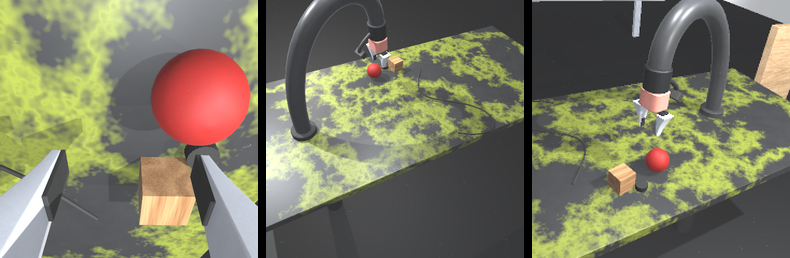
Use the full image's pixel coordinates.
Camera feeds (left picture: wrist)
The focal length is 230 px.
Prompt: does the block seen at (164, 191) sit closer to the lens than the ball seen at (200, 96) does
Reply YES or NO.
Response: NO

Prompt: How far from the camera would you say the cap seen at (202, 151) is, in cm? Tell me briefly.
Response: The distance from the camera to the cap seen at (202, 151) is 22.2 cm.

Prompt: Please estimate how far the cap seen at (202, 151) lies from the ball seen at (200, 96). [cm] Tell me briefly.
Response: The distance from the cap seen at (202, 151) to the ball seen at (200, 96) is 10.4 cm.

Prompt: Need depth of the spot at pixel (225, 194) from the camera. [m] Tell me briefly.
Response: The distance from the camera to the spot at pixel (225, 194) is 0.076 m.

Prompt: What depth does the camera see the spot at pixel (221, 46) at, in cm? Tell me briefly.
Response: The camera is separated from the spot at pixel (221, 46) by 17.3 cm.

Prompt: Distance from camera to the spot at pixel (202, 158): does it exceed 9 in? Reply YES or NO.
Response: NO

